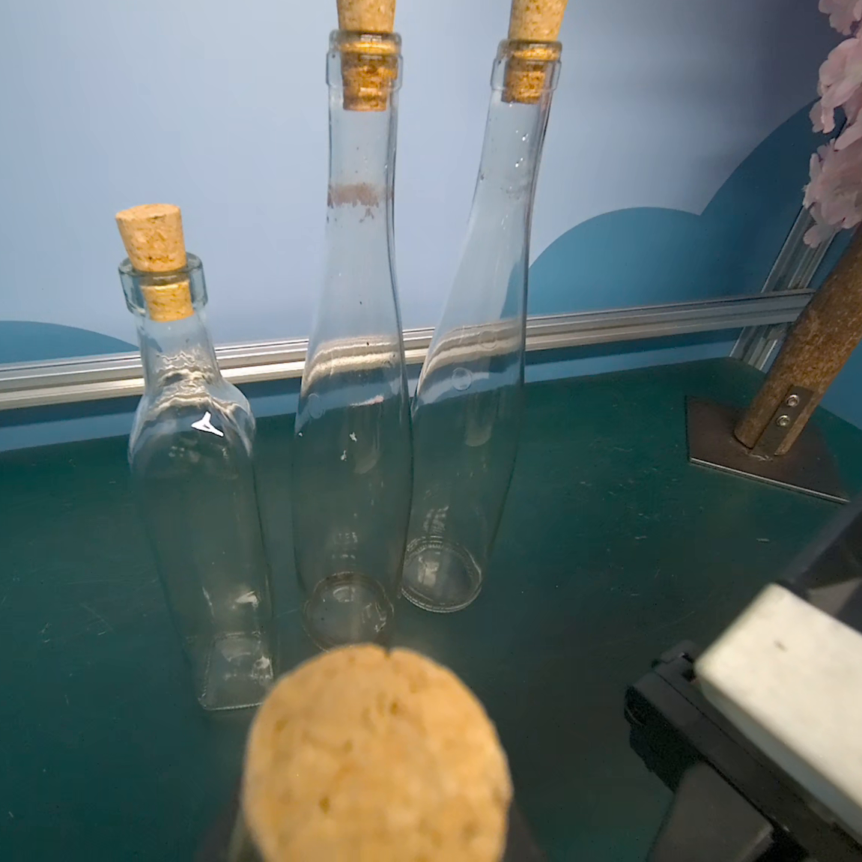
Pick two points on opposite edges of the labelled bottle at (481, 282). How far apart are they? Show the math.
Physical size ~ 31.8 cm
Edge pixels: (446, 611), (507, 39)
Apparent size = sqrt((507 - 446)**2 + (611 - 39)**2) = 575 px
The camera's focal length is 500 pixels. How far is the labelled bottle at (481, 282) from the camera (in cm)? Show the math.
Distance = focal length * physical size / apparent size = 500 * 31.8 / 575 = 27.7 cm
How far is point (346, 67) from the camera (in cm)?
18.3
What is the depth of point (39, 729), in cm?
30.6
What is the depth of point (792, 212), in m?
0.655
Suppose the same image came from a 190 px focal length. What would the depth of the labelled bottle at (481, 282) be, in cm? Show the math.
Distance = focal length * physical size / apparent size = 190 * 31.8 / 575 = 10.5 cm
